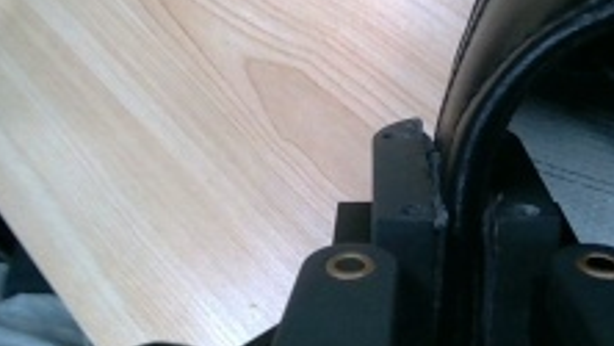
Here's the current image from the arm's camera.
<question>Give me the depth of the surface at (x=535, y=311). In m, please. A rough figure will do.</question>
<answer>It's 0.08 metres away.</answer>
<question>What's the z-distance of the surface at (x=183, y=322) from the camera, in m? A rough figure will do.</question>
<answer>The surface at (x=183, y=322) sits about 0.23 metres away.</answer>
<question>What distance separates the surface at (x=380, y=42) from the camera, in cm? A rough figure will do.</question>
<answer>19 centimetres, roughly.</answer>
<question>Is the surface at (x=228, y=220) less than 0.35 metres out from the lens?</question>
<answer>Yes</answer>
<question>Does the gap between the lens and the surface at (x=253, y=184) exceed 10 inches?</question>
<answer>No</answer>
